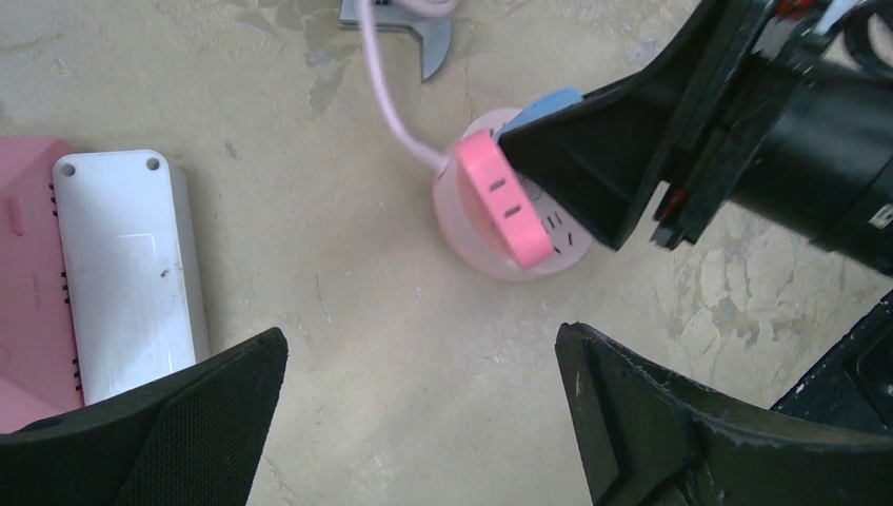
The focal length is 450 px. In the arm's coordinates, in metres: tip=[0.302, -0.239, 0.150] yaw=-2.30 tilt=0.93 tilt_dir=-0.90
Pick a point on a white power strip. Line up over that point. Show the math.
White power strip: at (122, 195)
Going straight down, the gripper lands at: (389, 310)
Error right in the picture ≈ -0.135 m
Error up in the picture ≈ 0.058 m
Picture right, in the arm's axes = (cos(yaw), sin(yaw)) = (cos(-2.30), sin(-2.30)) = (-0.666, -0.746)
Picture up, in the arm's axes = (-sin(yaw), cos(yaw)) = (0.746, -0.666)
Move = error right · picture right + error up · picture up = -0.135 · (-0.666, -0.746) + 0.058 · (0.746, -0.666) = (0.133, 0.062) m
Target = tip + move = (0.302, -0.239) + (0.133, 0.062) = (0.435, -0.177) m
Distance to move = √(0.133² + 0.062²) = 0.147 m
Lined up already (within 0.02 m)? 0.147 ≥ 0.02, so no
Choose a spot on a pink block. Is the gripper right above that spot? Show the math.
Pink block: at (38, 355)
Going straight down, the gripper lands at: (389, 310)
Error right in the picture ≈ -0.151 m
Error up in the picture ≈ -0.016 m
Picture right, in the arm's axes = (cos(yaw), sin(yaw)) = (cos(-2.30), sin(-2.30)) = (-0.666, -0.746)
Picture up, in the arm's axes = (-sin(yaw), cos(yaw)) = (0.746, -0.666)
Move = error right · picture right + error up · picture up = -0.151 · (-0.666, -0.746) + (-0.016) · (0.746, -0.666) = (0.089, 0.123) m
Target = tip + move = (0.302, -0.239) + (0.089, 0.123) = (0.391, -0.116) m
Distance to move = √(0.089² + 0.123²) = 0.152 m
Lined up (within 0.02 m)? 0.152 ≥ 0.02, so no
